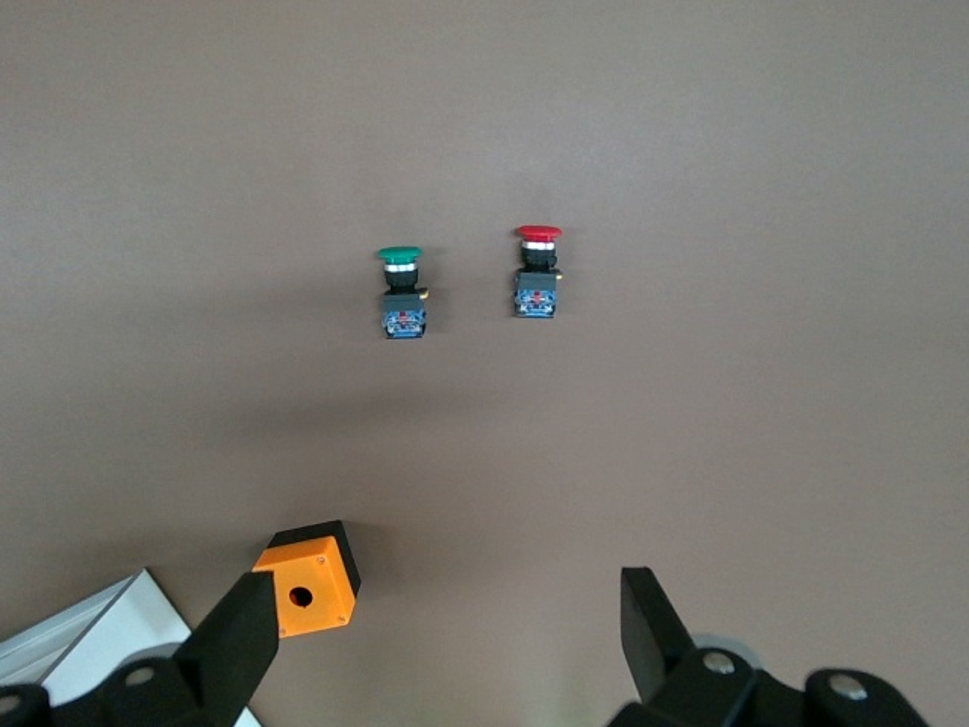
If the end effector should aim straight at the orange box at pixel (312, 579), what in-plane move is needed?
left by 14.8 centimeters, down by 18.1 centimeters
What's the camera's distance to the orange box?
~54.0 centimeters
